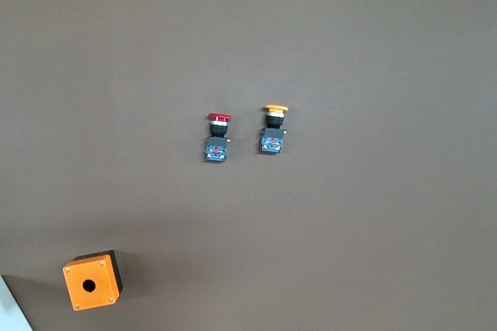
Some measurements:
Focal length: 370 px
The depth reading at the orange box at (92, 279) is 600 millimetres.
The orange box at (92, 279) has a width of 86 millimetres.
